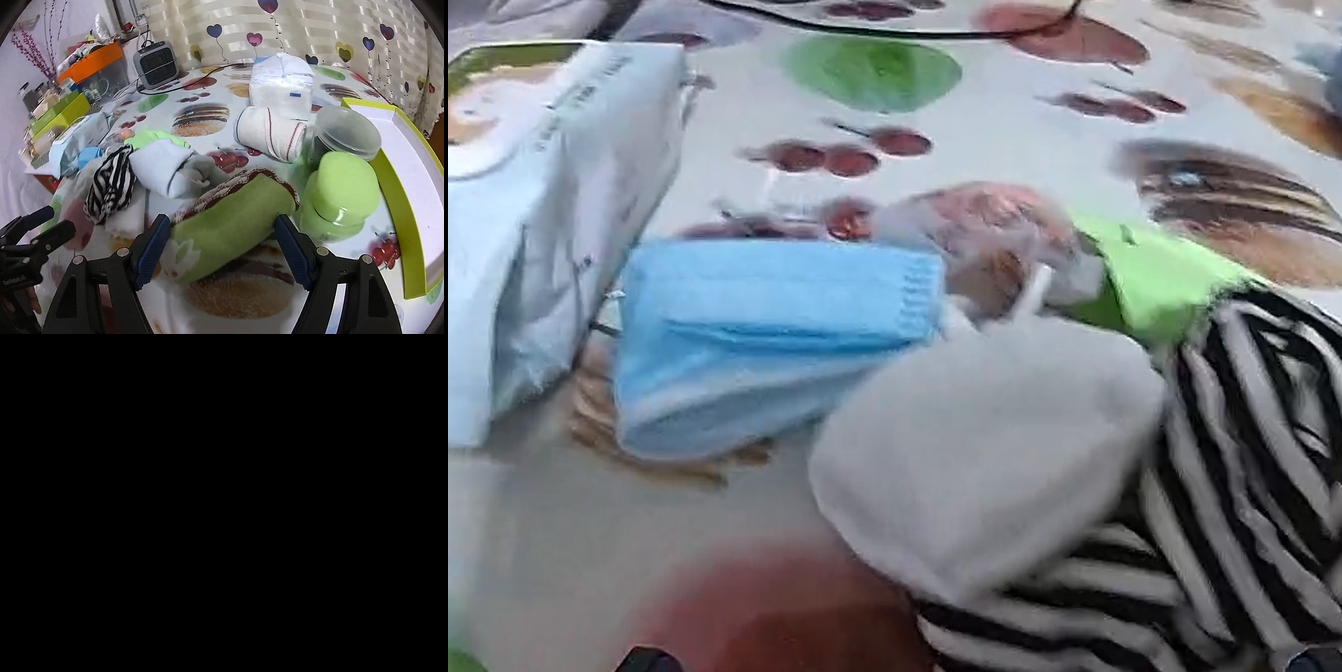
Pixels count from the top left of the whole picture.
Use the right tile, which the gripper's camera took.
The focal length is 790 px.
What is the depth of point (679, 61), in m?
0.233
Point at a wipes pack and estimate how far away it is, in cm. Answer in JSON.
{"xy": [469, 218], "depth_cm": 14.7}
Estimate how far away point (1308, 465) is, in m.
0.137
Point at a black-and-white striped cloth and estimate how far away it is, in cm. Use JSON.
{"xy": [1248, 516], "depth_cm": 13.8}
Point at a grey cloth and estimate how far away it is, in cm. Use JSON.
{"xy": [982, 452], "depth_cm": 14.2}
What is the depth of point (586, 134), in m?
0.179
